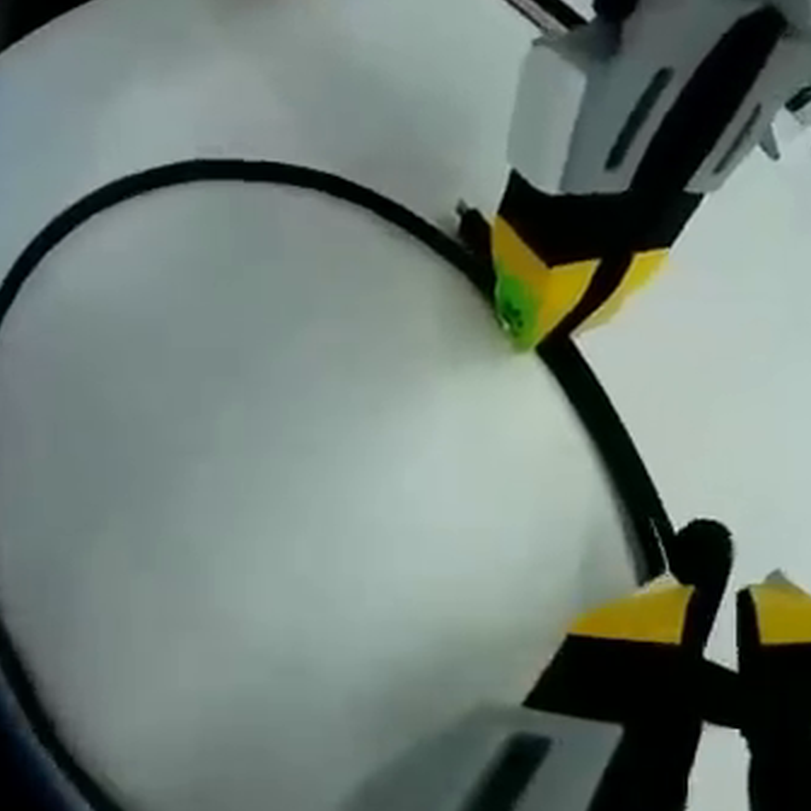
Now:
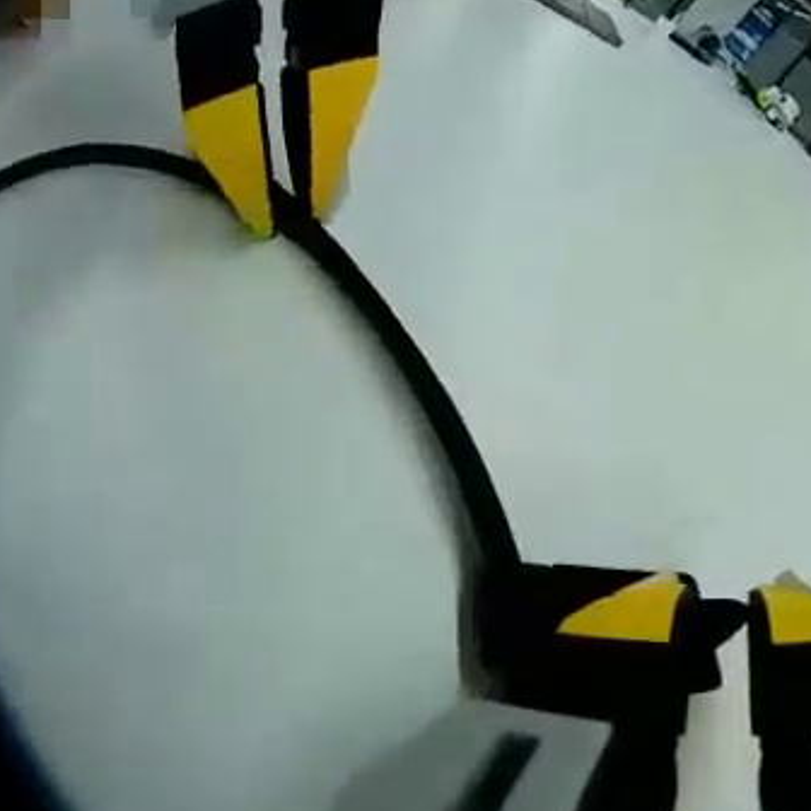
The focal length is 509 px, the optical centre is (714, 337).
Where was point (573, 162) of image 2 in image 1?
[756, 317]
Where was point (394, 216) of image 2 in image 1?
[651, 372]
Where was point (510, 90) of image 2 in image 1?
[709, 225]
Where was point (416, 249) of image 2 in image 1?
[669, 409]
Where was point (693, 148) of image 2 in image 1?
out of view
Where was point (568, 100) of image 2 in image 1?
[748, 237]
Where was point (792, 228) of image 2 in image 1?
out of view
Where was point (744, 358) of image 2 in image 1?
out of view
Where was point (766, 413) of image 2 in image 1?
out of view
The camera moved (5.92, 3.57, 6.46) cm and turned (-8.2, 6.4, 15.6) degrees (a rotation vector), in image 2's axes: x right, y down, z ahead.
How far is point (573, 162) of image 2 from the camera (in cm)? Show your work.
Match in image 1: (756, 317)
Lens distortion: too large to triangulate
Depth ≈ 26.5 cm
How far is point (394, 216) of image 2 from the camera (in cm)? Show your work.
Match in image 1: (651, 372)
Lens distortion: too large to triangulate
Depth ≈ 14.3 cm
